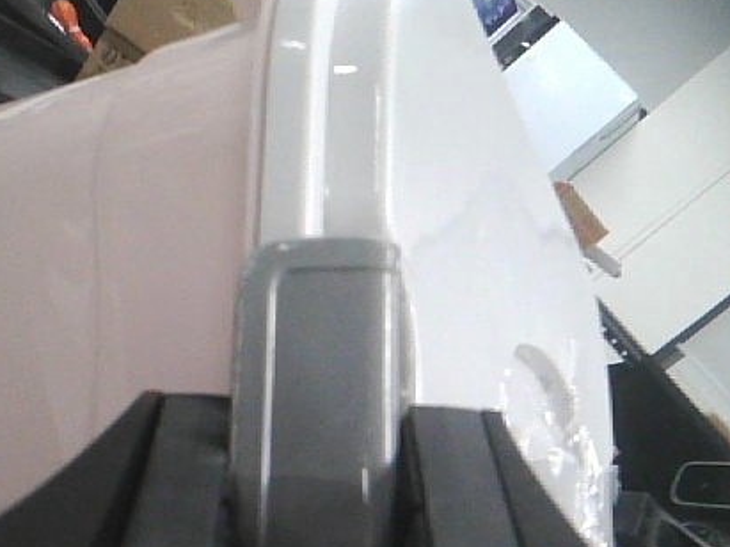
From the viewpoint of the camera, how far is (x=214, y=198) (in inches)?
7.23

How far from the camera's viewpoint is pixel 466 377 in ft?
0.583

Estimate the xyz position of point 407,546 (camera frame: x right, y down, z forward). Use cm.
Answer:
(0.4, 2.9, 9.4)

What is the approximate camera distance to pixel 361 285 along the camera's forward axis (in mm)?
109

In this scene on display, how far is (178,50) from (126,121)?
2.0 cm

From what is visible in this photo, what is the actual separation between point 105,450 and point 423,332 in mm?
78

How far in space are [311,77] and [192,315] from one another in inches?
2.43

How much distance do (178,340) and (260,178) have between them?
6.2cm

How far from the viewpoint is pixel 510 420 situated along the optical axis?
0.603 feet

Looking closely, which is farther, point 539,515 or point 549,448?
point 549,448

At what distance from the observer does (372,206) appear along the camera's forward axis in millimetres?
125

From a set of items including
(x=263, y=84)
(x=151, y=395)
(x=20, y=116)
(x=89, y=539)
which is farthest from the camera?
(x=20, y=116)

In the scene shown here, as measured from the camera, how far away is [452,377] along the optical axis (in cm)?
17.5

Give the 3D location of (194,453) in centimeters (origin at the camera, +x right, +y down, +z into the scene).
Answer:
(-1.9, 2.0, 9.8)

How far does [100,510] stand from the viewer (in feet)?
0.276

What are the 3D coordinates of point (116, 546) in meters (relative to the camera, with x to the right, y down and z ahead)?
(-0.024, 0.026, 0.082)

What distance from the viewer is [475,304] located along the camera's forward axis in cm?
19.2

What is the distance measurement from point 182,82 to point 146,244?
37 mm

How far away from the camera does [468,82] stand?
206mm

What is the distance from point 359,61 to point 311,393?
0.285ft

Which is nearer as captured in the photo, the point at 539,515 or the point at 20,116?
the point at 539,515

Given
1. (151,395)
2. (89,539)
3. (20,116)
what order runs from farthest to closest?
(20,116), (151,395), (89,539)

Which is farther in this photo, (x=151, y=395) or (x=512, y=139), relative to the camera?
(x=512, y=139)
